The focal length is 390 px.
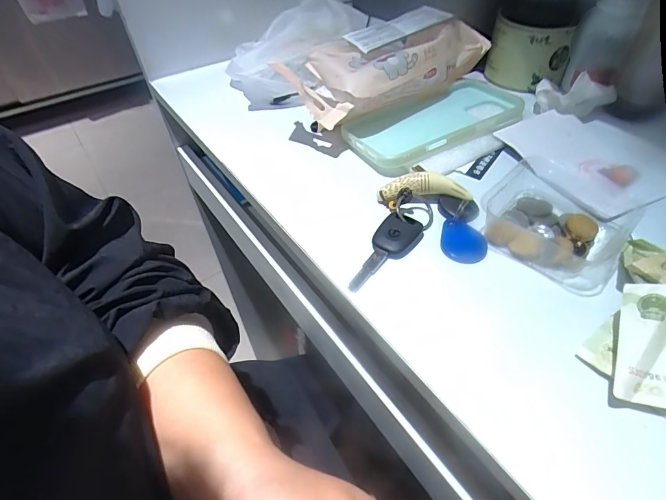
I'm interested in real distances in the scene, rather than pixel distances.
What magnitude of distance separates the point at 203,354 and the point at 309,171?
334 millimetres

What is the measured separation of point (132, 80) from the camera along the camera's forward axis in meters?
1.618

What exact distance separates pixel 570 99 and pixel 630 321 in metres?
0.251

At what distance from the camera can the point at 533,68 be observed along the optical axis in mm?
410

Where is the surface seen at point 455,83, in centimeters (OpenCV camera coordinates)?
(12.8, -17.4, 40.7)

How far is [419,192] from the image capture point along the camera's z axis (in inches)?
11.68

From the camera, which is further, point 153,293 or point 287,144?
point 287,144

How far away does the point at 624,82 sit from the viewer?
0.375 meters

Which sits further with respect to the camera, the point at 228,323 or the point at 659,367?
the point at 228,323

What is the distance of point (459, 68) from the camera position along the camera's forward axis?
0.406 metres

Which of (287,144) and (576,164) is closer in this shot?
(576,164)

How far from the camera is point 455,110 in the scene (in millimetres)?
389

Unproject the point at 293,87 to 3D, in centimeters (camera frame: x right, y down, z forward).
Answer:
(-4.0, -16.4, 40.0)

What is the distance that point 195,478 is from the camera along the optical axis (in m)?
0.183

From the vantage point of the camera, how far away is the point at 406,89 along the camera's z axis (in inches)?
14.69

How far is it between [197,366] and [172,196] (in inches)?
70.08

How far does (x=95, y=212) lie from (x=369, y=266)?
7.35 inches

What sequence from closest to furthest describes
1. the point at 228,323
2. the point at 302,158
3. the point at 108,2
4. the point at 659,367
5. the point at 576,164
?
the point at 659,367, the point at 228,323, the point at 576,164, the point at 302,158, the point at 108,2

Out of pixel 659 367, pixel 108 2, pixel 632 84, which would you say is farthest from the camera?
pixel 108 2

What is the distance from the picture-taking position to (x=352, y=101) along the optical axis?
1.093 feet

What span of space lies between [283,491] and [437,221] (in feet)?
0.672

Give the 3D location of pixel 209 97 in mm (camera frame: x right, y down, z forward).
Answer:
(-149, -185, 481)

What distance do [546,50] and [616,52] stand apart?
0.206ft
